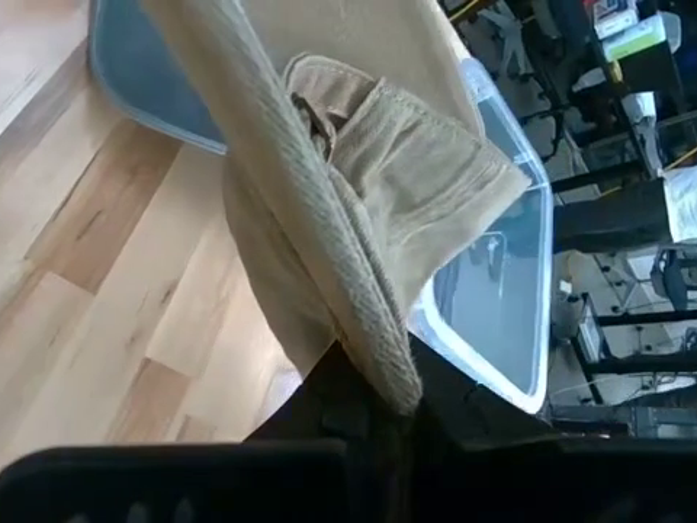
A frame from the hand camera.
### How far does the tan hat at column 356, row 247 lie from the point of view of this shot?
Approximately 3.8 in.

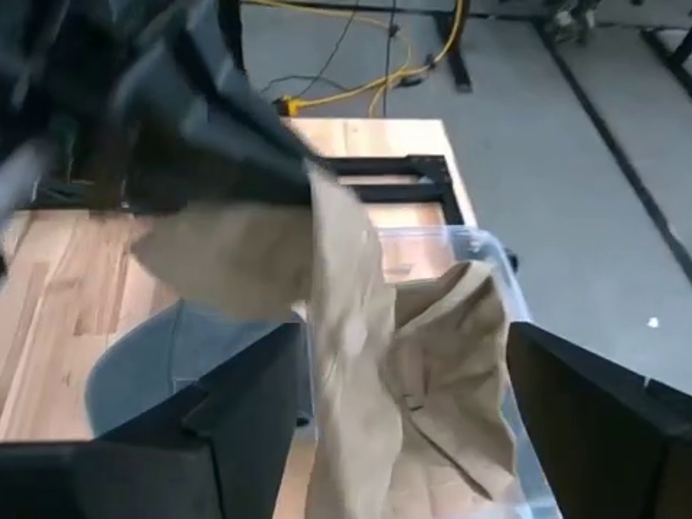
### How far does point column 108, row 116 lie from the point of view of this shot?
Approximately 5.3 in.

